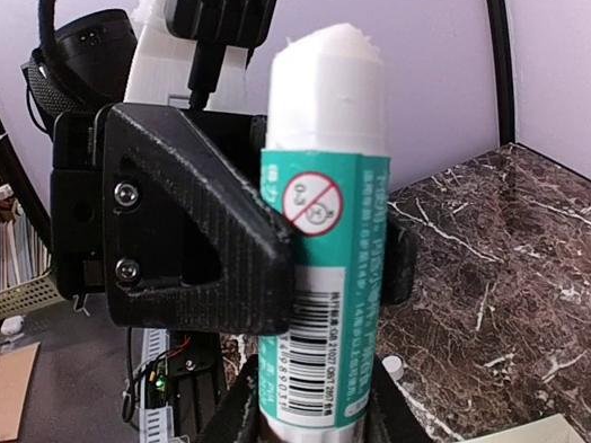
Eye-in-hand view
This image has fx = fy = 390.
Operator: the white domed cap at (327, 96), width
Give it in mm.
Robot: 19 millimeters
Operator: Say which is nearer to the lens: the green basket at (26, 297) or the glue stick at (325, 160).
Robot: The glue stick
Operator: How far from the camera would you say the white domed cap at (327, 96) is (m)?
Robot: 0.060 meters
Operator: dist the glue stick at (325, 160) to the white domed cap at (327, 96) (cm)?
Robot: 1.0 centimeters
